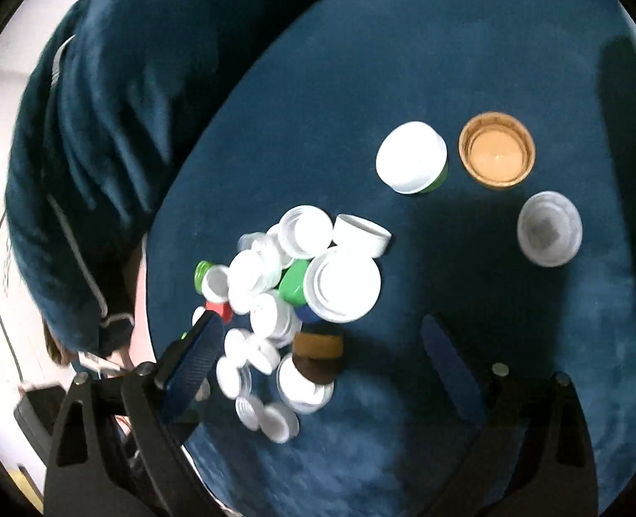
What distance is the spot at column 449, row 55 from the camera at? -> Looks like 4.6 in.
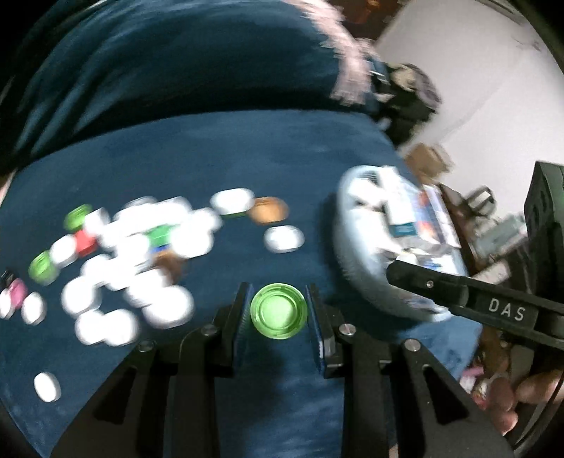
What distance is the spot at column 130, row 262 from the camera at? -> Looks like 6.9 in.
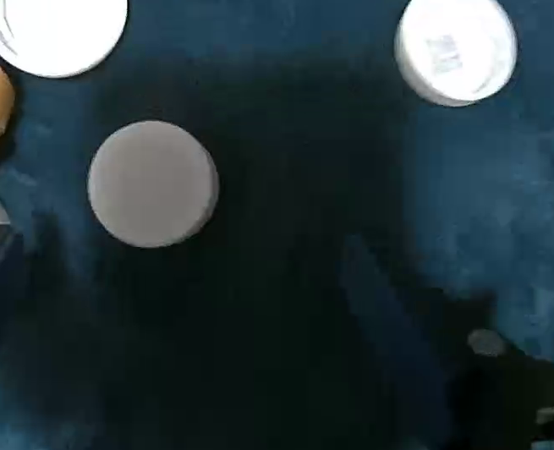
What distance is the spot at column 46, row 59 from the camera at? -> Looks like 4.7 in.
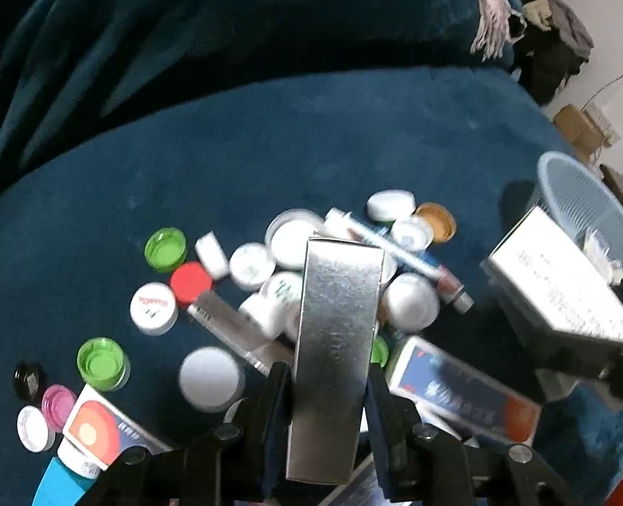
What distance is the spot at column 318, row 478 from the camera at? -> Looks like 3.9 in.
